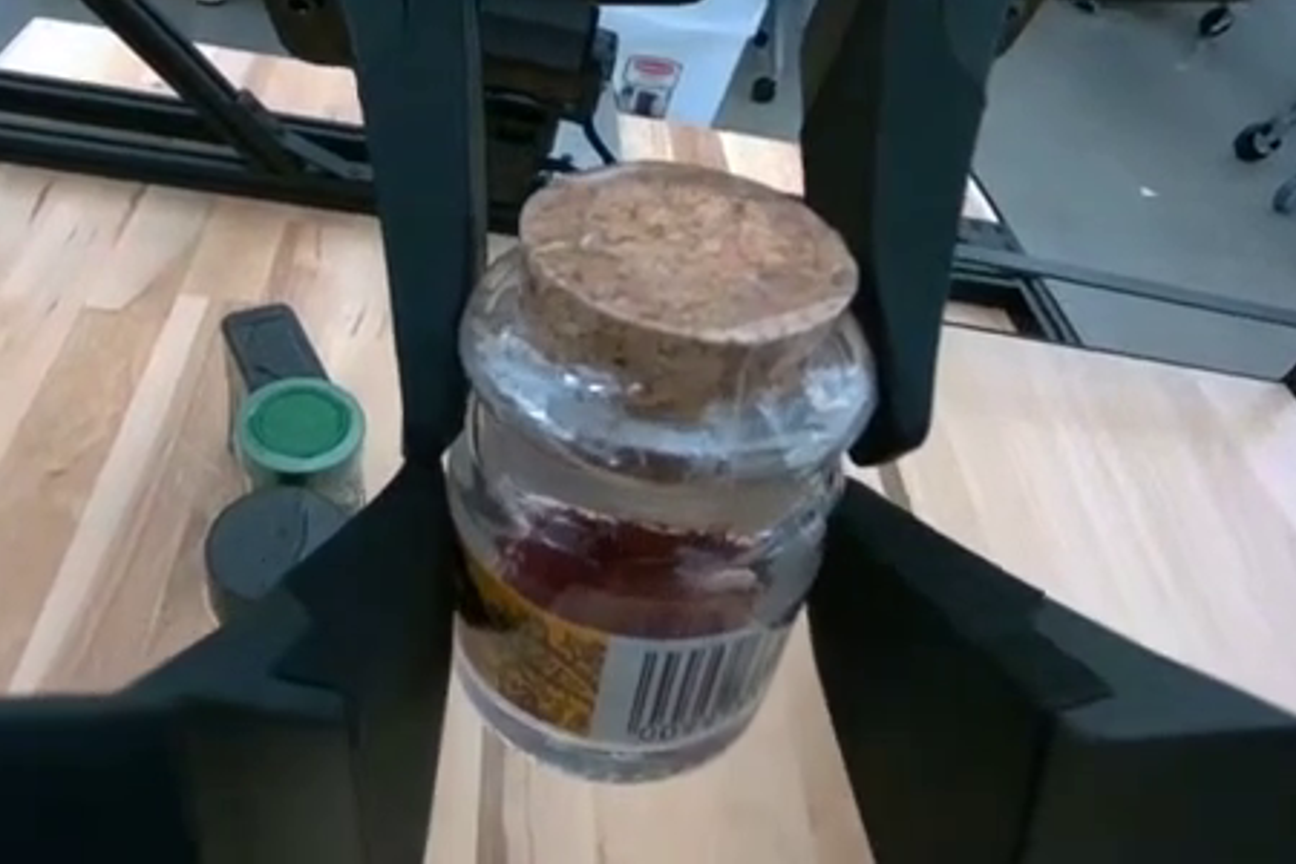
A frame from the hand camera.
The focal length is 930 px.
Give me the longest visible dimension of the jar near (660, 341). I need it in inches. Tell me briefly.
At full length, the jar near (660, 341) measures close to 2.5 inches.
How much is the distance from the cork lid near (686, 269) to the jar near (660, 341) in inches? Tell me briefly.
The cork lid near (686, 269) and the jar near (660, 341) sit about 0.4 inches from each other.
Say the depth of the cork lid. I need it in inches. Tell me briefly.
The camera sees the cork lid at a depth of 3.2 inches.
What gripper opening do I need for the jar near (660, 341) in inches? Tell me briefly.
The width of the jar near (660, 341) is 1.4 inches.
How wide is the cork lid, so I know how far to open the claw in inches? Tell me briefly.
For the cork lid, the width is 1.1 inches.
